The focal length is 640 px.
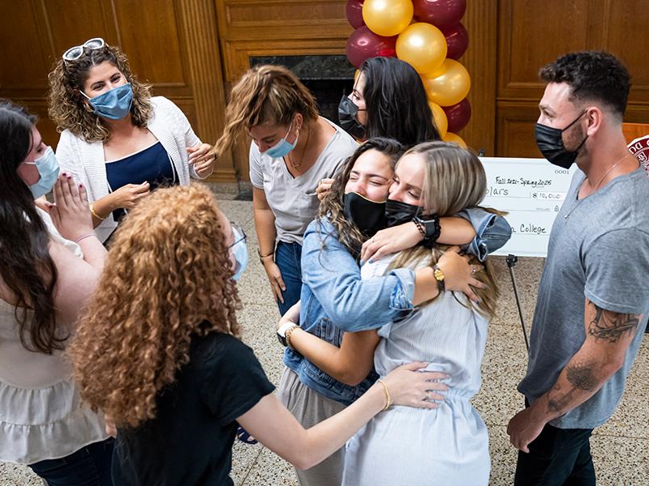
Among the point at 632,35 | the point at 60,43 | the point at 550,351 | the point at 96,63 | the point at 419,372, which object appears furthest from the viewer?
the point at 60,43

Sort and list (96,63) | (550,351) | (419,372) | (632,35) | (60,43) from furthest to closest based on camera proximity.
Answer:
(60,43) > (632,35) > (96,63) > (550,351) > (419,372)

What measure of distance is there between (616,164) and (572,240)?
217 millimetres

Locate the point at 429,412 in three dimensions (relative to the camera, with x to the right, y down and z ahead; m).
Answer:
(0.23, 0.38, 1.42)

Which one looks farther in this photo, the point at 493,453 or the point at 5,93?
the point at 5,93

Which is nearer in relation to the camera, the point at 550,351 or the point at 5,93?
the point at 550,351

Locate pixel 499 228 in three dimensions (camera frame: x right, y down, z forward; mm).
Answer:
(430, -37, 1567)

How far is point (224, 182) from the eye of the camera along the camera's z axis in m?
5.76

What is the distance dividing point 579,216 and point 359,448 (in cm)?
79

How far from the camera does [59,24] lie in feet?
18.5

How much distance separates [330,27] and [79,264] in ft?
12.8

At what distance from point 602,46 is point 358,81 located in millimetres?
2994

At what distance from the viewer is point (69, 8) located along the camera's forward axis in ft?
18.3

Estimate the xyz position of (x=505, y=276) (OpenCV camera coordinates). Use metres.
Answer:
(1.16, 0.22, 4.08)

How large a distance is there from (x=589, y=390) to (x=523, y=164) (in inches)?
62.0

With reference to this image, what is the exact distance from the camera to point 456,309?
4.74 ft

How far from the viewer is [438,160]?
1.47m

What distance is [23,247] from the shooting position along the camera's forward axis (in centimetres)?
145

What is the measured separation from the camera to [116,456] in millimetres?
1374

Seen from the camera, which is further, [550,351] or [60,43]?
[60,43]

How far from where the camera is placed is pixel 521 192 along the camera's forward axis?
2.98m

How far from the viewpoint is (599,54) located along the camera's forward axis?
1618 mm

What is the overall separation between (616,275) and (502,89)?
3571mm
